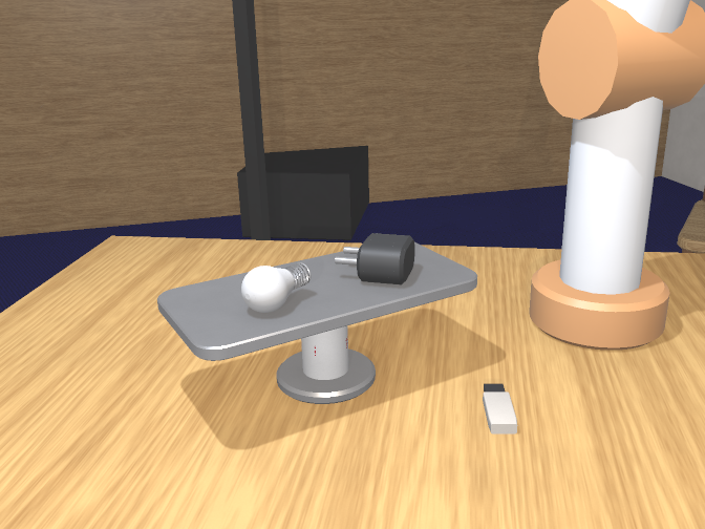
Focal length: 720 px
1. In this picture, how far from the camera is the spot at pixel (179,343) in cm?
51.9
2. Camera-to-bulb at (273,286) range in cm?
39.1
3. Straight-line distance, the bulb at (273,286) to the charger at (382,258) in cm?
7.2
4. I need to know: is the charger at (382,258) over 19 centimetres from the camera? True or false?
true
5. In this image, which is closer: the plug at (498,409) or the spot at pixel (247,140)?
plug at (498,409)
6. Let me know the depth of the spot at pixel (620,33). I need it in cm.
41.5
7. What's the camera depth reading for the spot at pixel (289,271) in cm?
41.1
